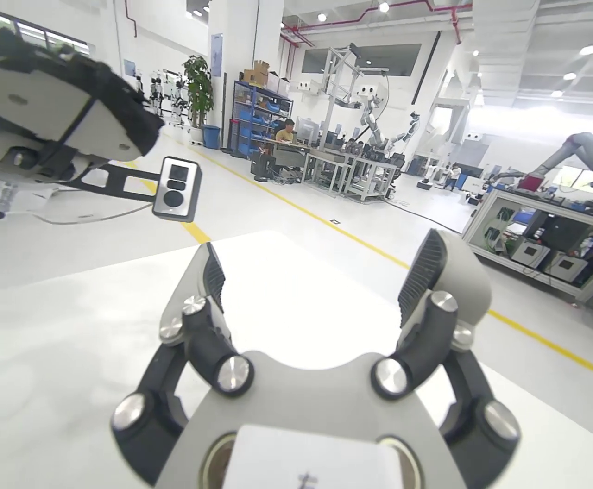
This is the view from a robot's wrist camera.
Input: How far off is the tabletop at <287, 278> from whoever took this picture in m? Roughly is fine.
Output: Roughly 0.5 meters.
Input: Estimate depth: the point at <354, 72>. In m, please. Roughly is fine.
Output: 3.9 meters or so.
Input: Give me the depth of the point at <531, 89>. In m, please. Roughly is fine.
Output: The point at <531, 89> sits about 5.2 meters away.
